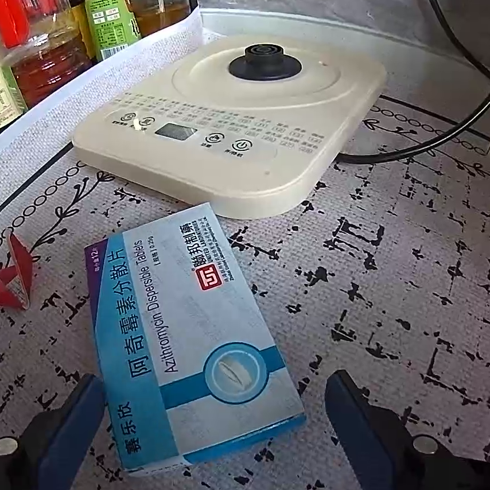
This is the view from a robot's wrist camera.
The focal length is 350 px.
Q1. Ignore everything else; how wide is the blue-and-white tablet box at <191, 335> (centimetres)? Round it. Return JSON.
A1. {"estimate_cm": 6}

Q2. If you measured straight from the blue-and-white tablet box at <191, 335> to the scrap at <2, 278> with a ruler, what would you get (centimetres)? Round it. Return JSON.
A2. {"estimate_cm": 13}

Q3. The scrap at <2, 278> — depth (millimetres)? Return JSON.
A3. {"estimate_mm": 183}

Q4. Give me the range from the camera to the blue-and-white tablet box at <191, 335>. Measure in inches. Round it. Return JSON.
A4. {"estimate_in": 5}

